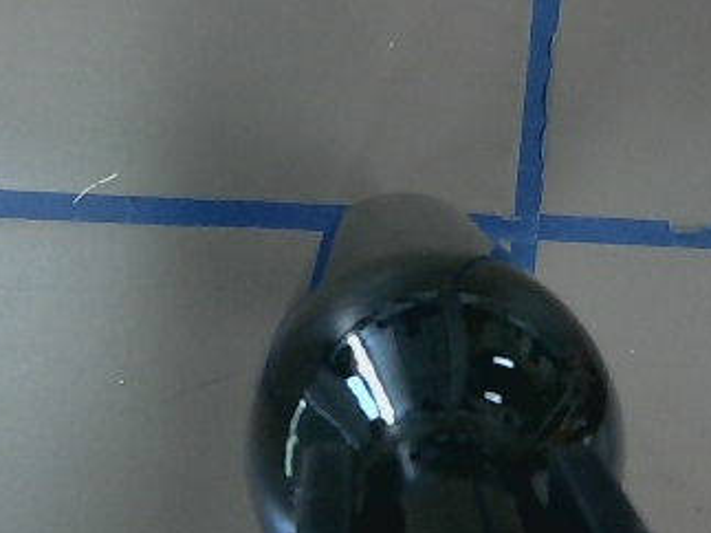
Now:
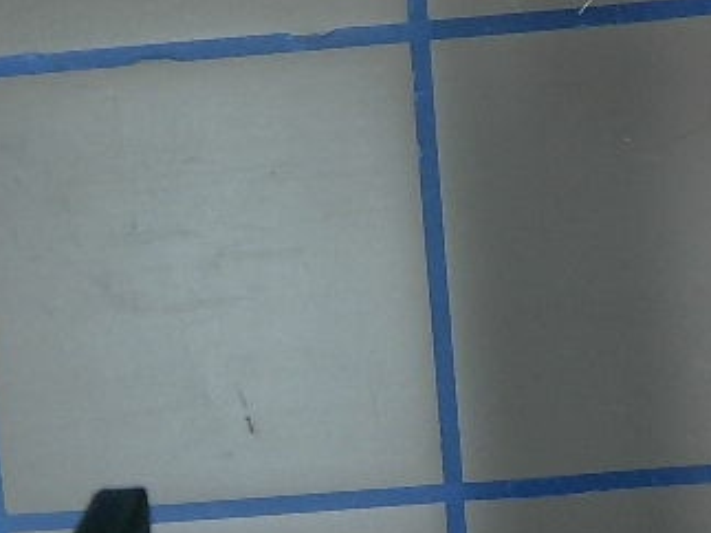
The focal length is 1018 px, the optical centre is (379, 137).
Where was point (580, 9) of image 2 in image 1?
[74, 196]
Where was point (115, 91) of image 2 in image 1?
out of view
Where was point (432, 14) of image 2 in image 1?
out of view
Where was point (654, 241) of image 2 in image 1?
[145, 521]
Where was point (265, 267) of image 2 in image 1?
out of view
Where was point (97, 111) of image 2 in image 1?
out of view
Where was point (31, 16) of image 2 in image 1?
out of view
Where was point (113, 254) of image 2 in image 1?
out of view
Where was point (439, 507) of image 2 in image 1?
out of view
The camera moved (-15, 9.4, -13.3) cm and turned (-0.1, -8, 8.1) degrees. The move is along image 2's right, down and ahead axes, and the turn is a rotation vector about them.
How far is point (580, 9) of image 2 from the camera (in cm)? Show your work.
Match in image 1: (74, 196)
Lens distortion: small
Corrected for the turn = (74, 196) rotated by (0.1, 8, -8.1) degrees = (234, 224)
Disparity in x = 234 - 580 = -346 px
Pixels from centre = 234 - 379 = -145 px
Depth = (focal length * move right - pixels from centre * move ahead) / disparity = (1018 * (-15) - (-145) * (-13.3)) / (-346) = (-15270 - 1928.5) / (-346) = -17198.5 / (-346) = 49.7 cm
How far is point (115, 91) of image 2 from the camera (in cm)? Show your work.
Match in image 1: out of view, so can't triangulate
Estimated depth ~ 51.0 cm
